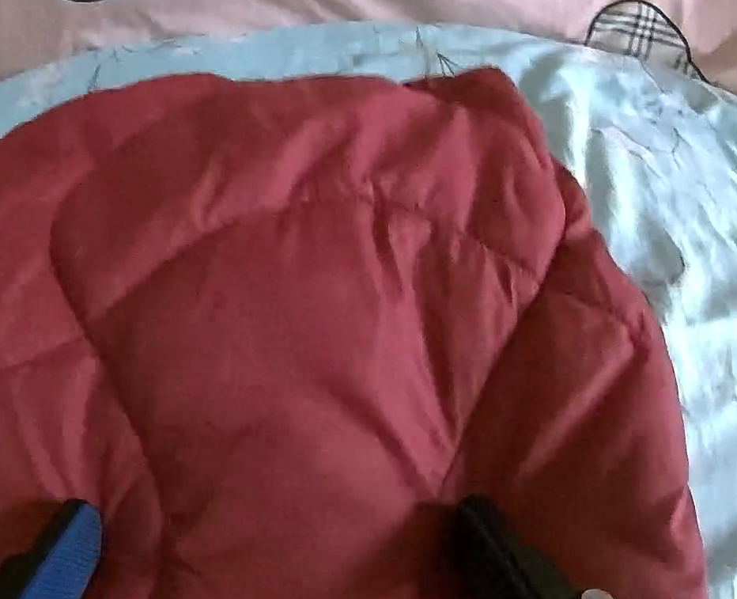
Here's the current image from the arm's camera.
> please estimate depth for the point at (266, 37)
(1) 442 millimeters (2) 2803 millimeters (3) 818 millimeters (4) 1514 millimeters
(1)
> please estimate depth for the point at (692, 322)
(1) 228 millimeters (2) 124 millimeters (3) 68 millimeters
(1)
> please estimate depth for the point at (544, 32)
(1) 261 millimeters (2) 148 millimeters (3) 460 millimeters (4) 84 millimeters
(3)
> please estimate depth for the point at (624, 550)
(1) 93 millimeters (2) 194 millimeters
(1)
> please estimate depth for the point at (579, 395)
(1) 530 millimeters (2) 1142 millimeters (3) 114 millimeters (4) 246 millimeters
(3)
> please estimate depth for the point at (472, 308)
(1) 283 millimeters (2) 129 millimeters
(2)
